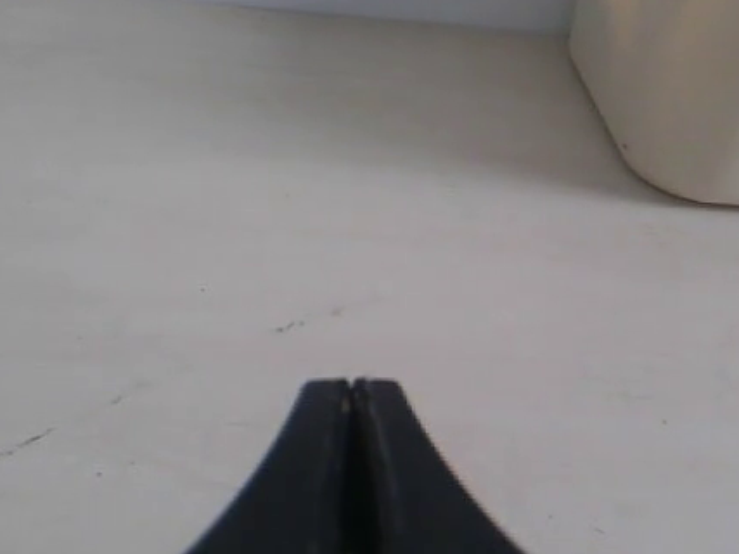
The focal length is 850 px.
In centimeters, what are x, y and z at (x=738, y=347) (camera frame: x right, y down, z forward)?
(17.0, 3.2, 40.5)

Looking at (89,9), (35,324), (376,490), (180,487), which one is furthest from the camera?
(89,9)

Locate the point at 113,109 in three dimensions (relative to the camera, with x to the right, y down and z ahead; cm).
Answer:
(-15.8, -10.3, 51.6)

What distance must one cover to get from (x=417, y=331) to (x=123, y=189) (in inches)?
7.12

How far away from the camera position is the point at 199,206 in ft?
1.47

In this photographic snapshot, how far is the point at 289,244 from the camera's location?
1.411 ft

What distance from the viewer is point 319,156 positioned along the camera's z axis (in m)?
0.50

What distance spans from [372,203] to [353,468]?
37.3cm

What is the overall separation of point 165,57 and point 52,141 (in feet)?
0.41

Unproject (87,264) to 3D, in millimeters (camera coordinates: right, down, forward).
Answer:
(-134, -6, 404)

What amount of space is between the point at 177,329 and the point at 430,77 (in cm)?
30.0

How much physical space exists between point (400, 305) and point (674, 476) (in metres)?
0.14

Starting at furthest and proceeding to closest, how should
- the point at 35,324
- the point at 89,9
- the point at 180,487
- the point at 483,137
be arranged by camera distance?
the point at 89,9
the point at 483,137
the point at 35,324
the point at 180,487

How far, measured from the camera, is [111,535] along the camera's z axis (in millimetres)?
299

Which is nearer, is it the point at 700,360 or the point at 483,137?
the point at 700,360

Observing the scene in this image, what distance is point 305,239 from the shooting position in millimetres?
435

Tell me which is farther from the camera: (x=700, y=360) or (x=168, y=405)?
(x=700, y=360)

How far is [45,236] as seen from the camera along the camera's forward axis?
16.38 inches

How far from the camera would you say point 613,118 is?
533 mm

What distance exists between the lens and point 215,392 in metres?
0.35

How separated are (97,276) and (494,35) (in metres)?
0.39

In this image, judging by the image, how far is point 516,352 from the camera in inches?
15.21
